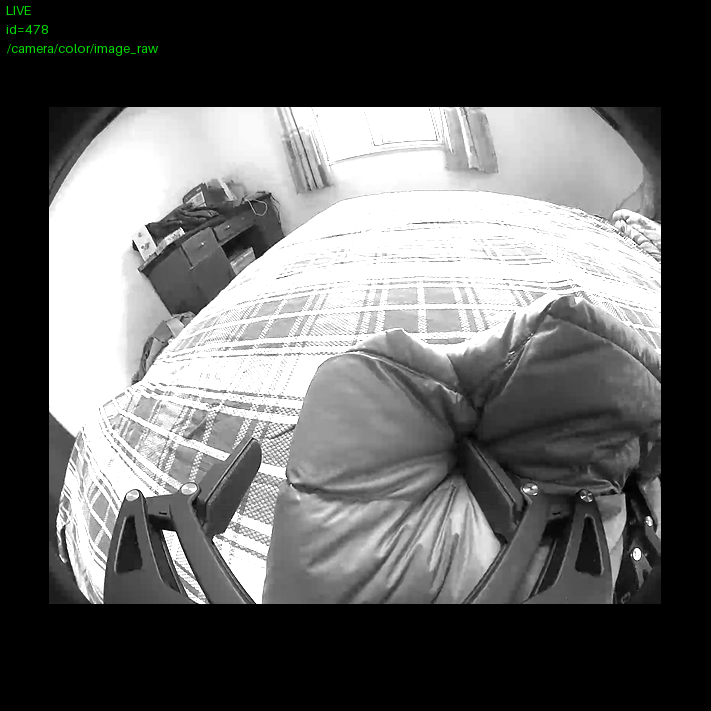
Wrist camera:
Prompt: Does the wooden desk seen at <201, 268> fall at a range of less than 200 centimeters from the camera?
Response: Yes

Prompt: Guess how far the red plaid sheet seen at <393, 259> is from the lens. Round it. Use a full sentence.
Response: The distance from the camera to the red plaid sheet seen at <393, 259> is 30 centimeters.

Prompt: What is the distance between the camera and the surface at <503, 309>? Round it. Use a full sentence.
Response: Along the camera's viewing axis, the surface at <503, 309> is 19 centimeters out.

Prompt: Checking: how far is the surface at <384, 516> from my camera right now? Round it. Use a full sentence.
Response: In this image, the depth of the surface at <384, 516> is roughly 7 centimeters.

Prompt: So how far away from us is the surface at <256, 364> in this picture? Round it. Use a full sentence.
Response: The z-distance from the camera to the surface at <256, 364> is 21 centimeters.

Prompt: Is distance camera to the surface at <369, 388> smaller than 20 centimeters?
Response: Yes

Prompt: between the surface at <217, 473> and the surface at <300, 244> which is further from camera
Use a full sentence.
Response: Comparing how far the surface at <217, 473> and the surface at <300, 244> are from the camera, the farther is the surface at <300, 244>.

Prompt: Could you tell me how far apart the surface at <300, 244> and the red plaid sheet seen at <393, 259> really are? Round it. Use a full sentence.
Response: Between the surface at <300, 244> and the red plaid sheet seen at <393, 259>, the distance is 28 centimeters.

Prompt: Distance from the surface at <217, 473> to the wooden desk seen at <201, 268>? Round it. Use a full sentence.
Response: The distance of the wooden desk seen at <201, 268> from the surface at <217, 473> is about 152 centimeters.

